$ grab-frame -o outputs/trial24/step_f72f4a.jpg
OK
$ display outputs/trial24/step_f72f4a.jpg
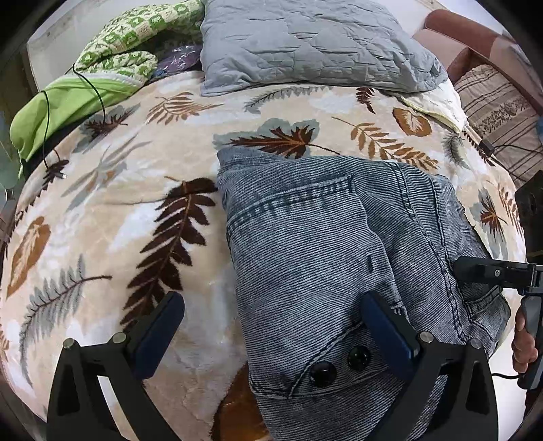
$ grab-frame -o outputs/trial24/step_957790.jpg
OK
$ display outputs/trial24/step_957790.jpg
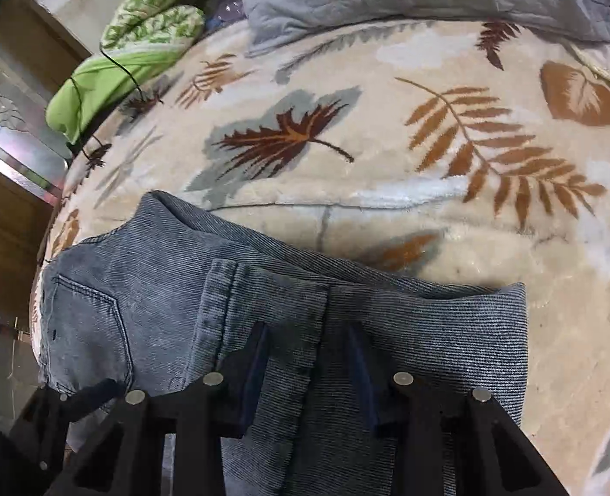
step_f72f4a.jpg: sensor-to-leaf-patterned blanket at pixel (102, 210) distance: 16.3 centimetres
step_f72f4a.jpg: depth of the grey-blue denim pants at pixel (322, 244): 10.9 centimetres
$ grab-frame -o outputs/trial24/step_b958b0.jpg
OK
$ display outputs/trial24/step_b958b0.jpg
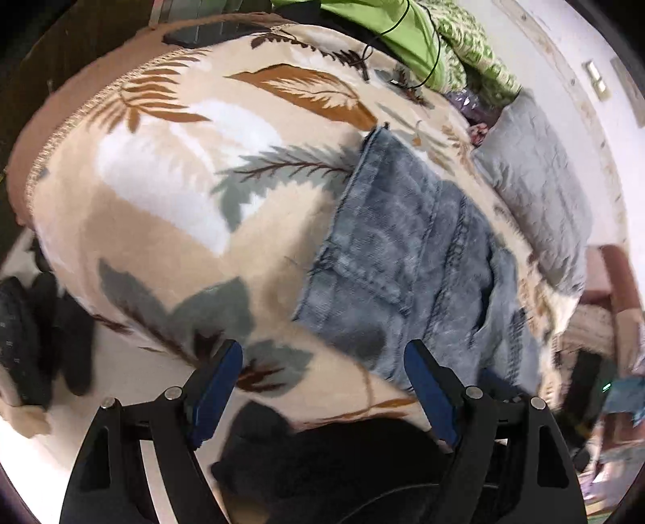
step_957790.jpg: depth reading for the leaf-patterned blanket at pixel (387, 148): 16.8 centimetres
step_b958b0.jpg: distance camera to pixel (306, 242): 15.7 centimetres
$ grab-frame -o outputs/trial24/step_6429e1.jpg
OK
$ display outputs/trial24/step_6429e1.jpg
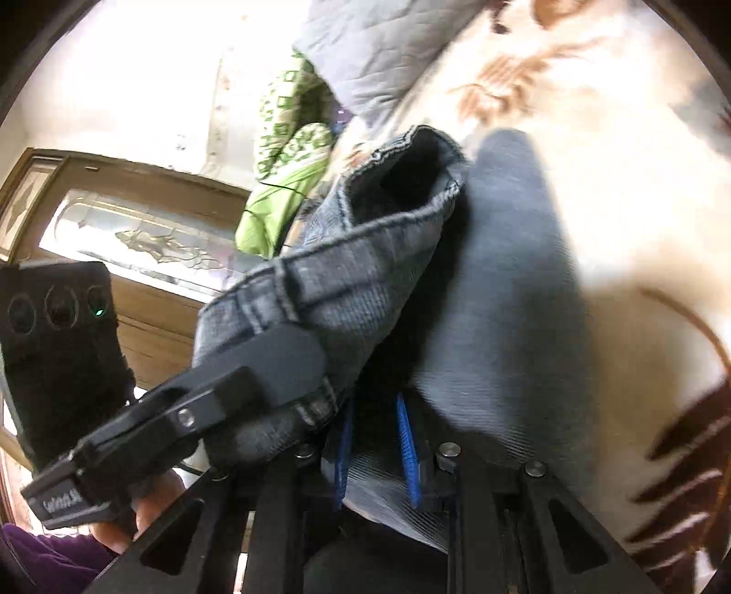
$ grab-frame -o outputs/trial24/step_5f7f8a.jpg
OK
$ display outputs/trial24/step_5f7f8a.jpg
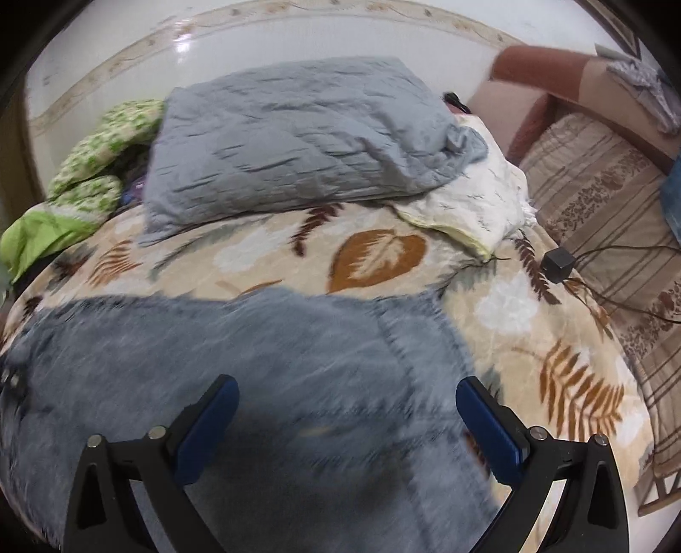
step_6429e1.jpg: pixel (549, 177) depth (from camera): 10.1 centimetres
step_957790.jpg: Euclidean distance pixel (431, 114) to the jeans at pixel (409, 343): 16.6 centimetres
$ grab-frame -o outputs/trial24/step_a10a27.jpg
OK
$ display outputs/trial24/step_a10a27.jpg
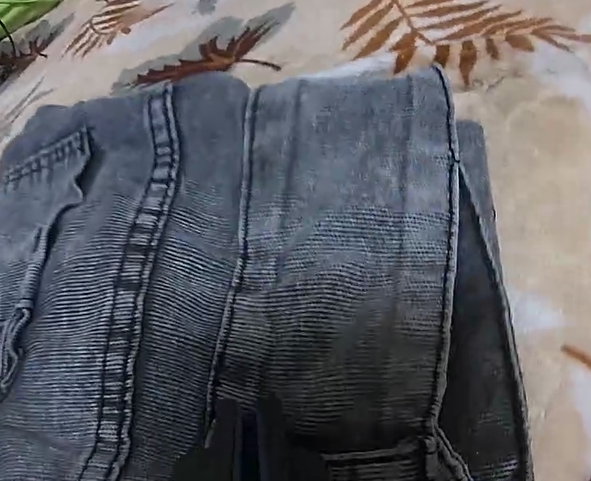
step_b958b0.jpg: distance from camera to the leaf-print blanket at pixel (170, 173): 12.1 centimetres
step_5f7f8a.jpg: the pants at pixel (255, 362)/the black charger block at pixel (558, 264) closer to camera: the pants
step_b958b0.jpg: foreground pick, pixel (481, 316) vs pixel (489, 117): pixel (481, 316)
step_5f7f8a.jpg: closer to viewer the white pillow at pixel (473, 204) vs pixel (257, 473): pixel (257, 473)
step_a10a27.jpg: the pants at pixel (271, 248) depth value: 14.1 centimetres
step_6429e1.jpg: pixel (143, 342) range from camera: 85.8 centimetres
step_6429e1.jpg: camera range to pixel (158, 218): 98.1 centimetres
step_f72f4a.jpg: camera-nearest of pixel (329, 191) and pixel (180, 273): pixel (329, 191)
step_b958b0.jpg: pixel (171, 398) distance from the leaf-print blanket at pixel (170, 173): 12.5 centimetres
